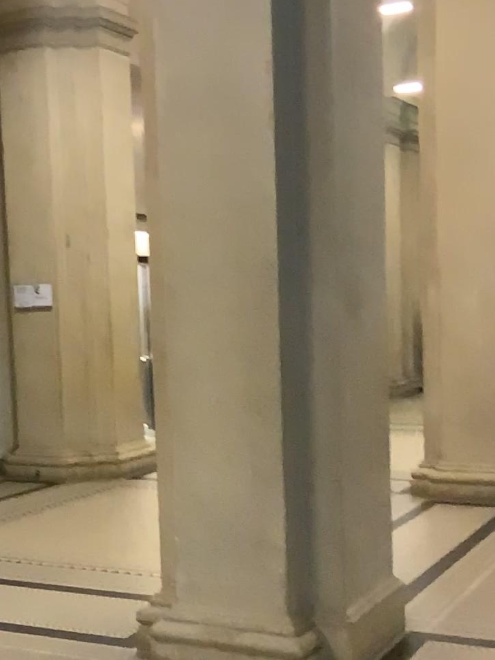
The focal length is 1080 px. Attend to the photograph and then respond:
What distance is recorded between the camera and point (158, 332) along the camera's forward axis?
4.63 m

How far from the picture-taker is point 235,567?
450cm

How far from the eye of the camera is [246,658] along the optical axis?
444 cm

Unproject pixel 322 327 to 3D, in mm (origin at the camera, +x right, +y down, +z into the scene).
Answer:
(304, -8, 4458)

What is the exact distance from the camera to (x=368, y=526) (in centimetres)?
454

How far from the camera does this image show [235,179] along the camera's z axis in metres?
4.43

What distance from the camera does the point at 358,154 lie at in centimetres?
460

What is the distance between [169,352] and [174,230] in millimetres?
516

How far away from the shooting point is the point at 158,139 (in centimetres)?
457

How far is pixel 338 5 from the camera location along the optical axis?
4609 mm

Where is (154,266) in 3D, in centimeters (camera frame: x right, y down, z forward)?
(-40, -27, 462)

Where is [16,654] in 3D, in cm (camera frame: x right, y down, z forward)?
(-103, 145, 472)

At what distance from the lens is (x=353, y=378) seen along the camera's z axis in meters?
4.50
